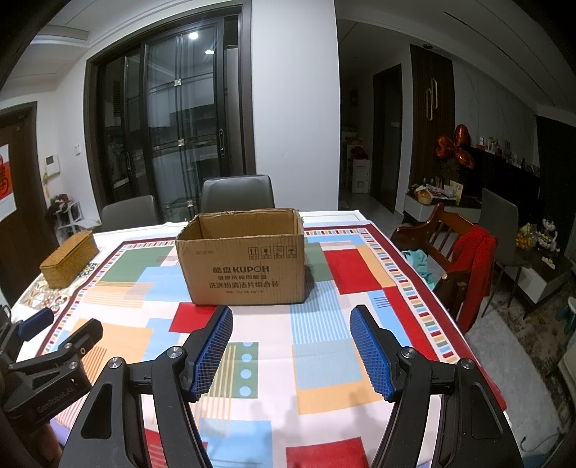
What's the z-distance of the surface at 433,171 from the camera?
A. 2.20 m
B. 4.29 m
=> A
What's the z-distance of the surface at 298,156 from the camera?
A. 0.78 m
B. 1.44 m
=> B
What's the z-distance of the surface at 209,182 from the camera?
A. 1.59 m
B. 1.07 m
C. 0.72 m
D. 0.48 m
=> B
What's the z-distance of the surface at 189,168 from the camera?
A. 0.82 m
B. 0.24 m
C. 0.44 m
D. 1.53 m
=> D
